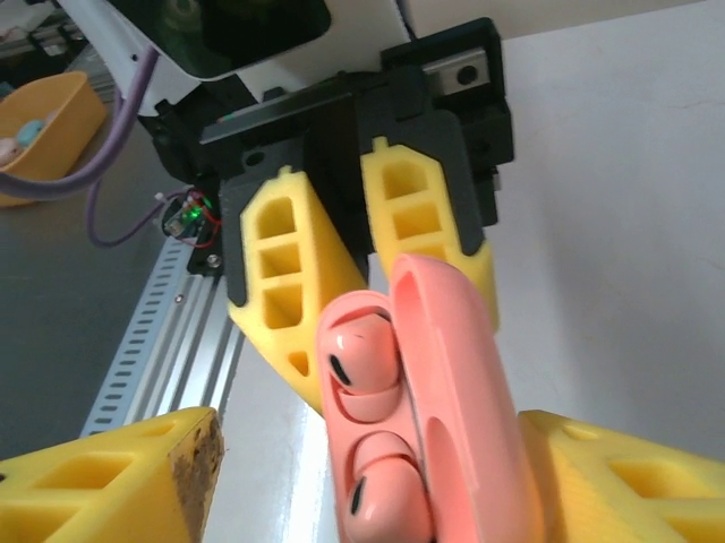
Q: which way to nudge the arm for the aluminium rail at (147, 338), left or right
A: Left.
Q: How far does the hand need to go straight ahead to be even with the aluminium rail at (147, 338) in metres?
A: 0.279 meters.
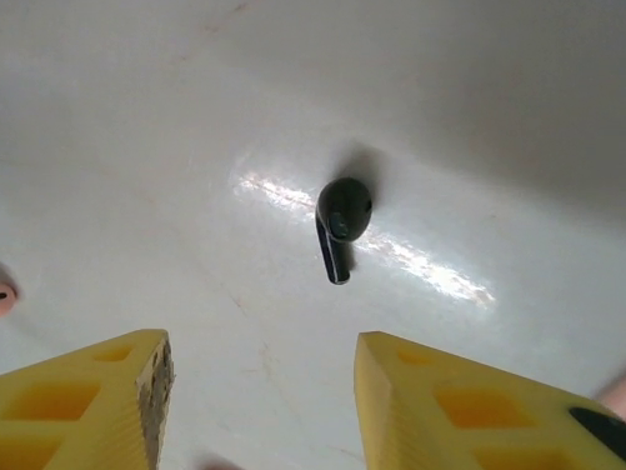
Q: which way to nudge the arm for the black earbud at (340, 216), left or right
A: Right.
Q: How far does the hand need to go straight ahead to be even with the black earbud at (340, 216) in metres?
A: 0.029 meters.
